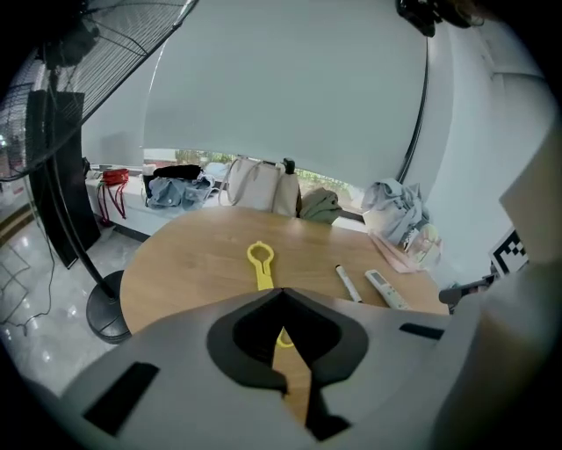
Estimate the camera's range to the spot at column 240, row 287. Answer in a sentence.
It's about 0.220m away.
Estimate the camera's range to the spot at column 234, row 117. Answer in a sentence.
It's about 0.539m away.
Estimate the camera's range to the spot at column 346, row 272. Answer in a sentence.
It's about 0.317m away.
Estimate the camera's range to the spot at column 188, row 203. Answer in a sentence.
It's about 0.525m away.
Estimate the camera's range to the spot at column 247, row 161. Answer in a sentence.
It's about 0.553m away.
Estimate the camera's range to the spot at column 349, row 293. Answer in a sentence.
It's about 0.254m away.
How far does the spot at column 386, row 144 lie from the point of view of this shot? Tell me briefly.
0.627m from the camera.
